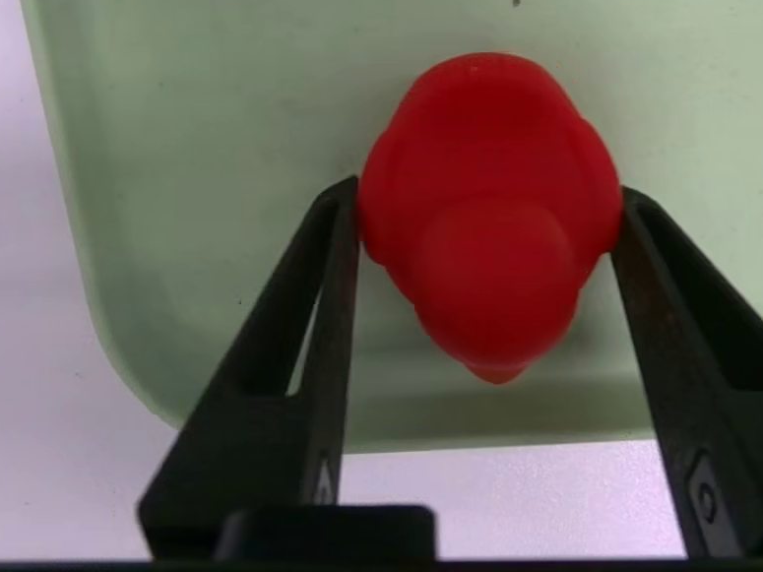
1. 0.081 m of clearance, enough for the red duck? (Y/N)
Y
2. How far back from the lens is the red duck? (in metres) No need to be exact.
0.11 m.
